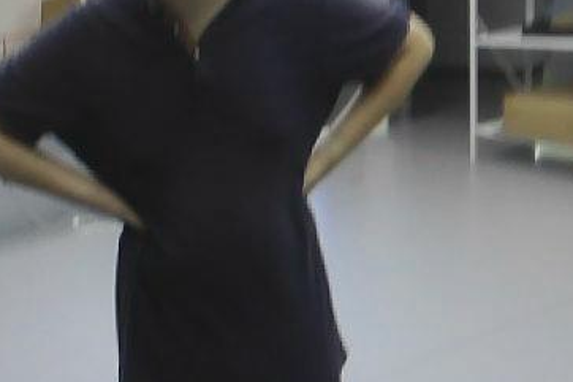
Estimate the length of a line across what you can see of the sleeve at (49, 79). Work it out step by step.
Physical size ~ 12.4 cm
Opposite edges: (24, 46), (76, 116)
Apparent size = sqrt((76 - 24)**2 + (116 - 46)**2) = 87 px
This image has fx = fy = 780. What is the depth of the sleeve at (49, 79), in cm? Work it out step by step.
Distance = focal length * physical size / apparent size = 780 * 12.4 / 87 = 111.2 cm
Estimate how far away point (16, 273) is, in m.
4.896
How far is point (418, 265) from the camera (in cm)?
397.6
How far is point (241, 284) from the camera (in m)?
1.226
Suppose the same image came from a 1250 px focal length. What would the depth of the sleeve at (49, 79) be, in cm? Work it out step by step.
Distance = focal length * physical size / apparent size = 1250 * 12.4 / 87 = 178.2 cm
